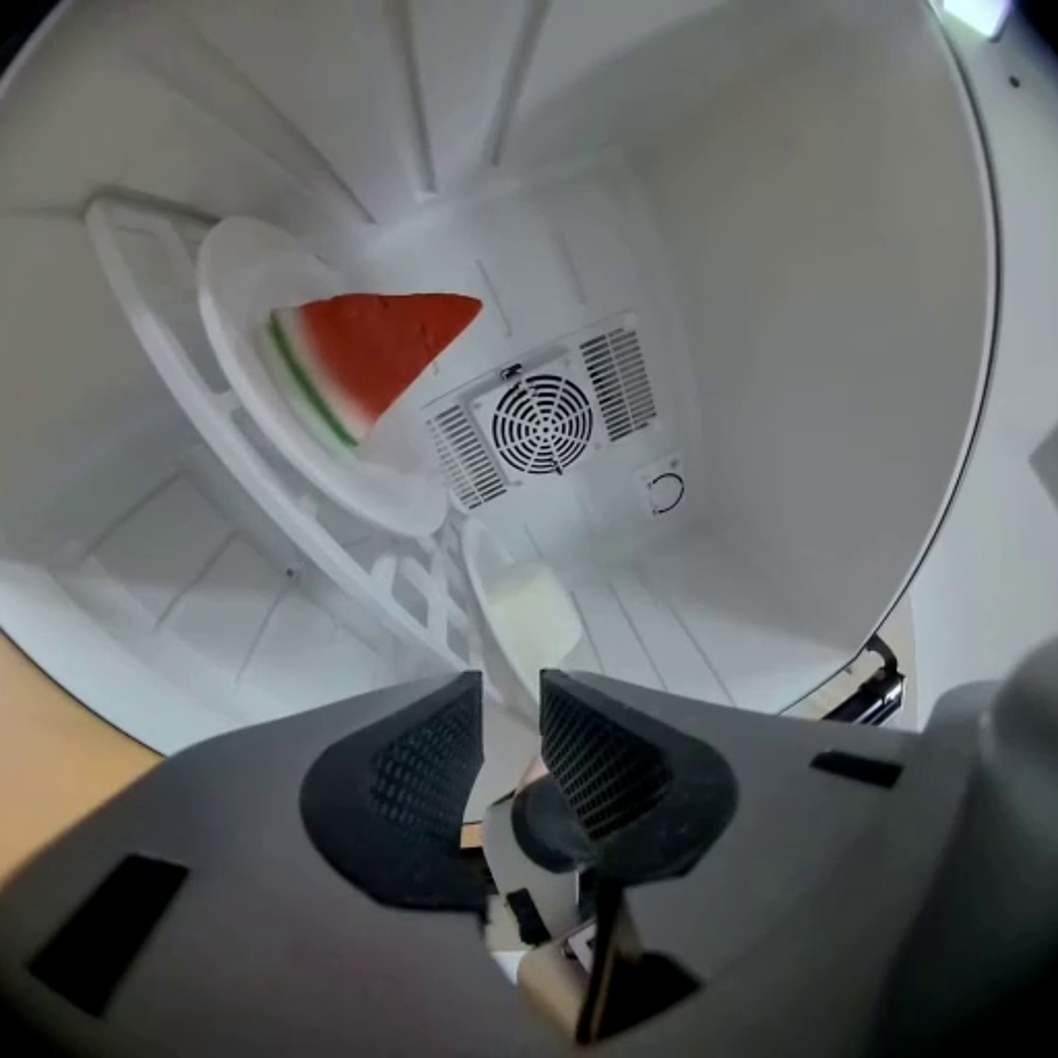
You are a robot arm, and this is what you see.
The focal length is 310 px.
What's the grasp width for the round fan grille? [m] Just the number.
0.080

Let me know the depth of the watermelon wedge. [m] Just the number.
0.091

